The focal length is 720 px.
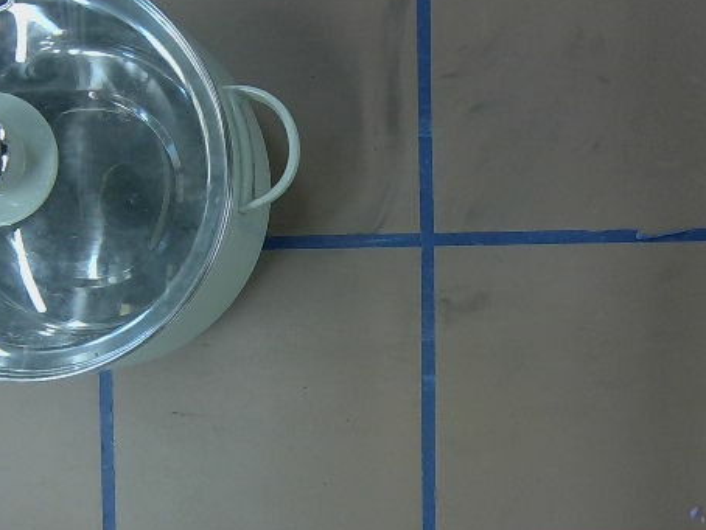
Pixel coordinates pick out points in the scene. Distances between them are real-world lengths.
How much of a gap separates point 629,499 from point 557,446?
2.60 inches

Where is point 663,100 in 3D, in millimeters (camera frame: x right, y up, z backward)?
(223, 118, -517)

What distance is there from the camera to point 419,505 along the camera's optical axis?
529mm

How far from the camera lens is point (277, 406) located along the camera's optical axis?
53.5 centimetres

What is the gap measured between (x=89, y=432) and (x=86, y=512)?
0.061m

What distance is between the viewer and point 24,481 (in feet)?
1.797

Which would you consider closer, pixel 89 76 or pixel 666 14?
pixel 89 76

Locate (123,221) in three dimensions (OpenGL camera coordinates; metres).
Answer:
(-0.147, 0.028, -0.466)

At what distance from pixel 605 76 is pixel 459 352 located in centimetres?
22.5

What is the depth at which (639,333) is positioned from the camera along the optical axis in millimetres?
519

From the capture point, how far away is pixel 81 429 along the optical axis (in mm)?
545

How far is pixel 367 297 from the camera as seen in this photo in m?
0.531

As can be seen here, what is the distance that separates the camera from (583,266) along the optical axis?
0.521m

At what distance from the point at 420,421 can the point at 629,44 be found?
1.025ft

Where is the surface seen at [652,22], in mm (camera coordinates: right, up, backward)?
(214, 174, -517)

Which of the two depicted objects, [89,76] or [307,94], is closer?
[89,76]

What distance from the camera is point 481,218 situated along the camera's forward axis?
525 millimetres

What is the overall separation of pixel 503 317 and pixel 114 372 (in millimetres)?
294

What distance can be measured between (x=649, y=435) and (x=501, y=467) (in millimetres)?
111

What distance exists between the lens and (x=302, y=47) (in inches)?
20.96
